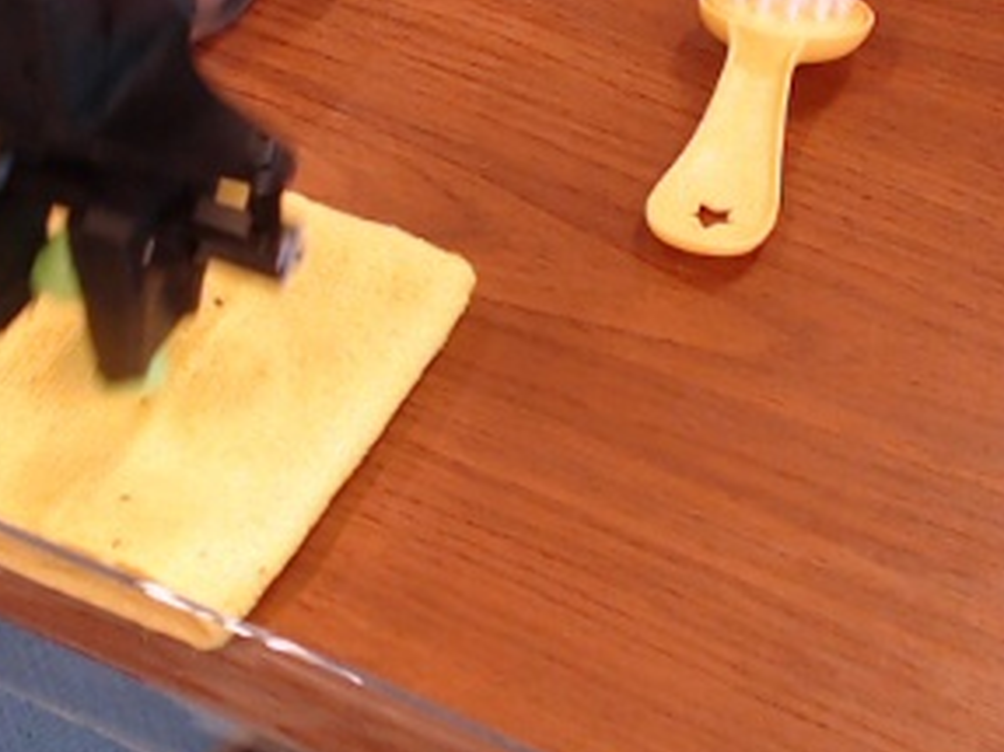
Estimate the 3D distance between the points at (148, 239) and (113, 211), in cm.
0.8
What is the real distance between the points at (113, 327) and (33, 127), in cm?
4.6
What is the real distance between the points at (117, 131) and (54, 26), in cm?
2.8
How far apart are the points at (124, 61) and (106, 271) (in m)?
0.039
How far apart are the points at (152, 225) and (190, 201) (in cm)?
1.1
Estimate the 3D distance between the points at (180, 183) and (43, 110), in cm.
3.0
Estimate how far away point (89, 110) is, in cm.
37.5
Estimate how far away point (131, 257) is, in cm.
38.1
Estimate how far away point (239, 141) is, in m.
0.374
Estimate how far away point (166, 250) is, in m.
0.389
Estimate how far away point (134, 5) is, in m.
0.378
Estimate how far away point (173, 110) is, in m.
0.379
